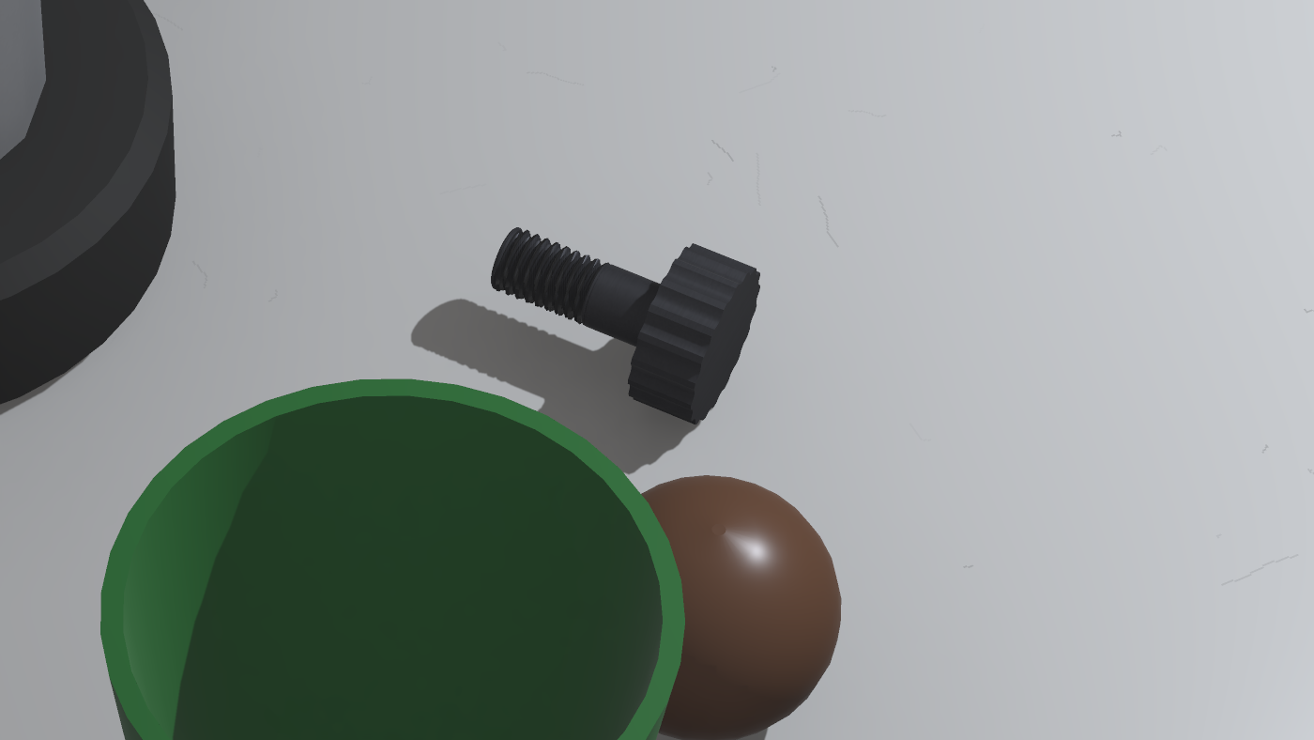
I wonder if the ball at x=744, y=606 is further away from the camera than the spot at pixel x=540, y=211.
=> no
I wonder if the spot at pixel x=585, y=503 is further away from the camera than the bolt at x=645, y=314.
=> no
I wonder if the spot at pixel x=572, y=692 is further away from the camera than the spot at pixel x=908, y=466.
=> no
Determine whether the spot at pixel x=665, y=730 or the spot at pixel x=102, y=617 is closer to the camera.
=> spot at pixel x=102, y=617
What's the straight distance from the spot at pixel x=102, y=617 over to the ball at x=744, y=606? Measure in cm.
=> 13.1
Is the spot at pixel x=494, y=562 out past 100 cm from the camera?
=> no
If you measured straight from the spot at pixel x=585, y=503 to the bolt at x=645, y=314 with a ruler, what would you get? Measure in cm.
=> 13.7
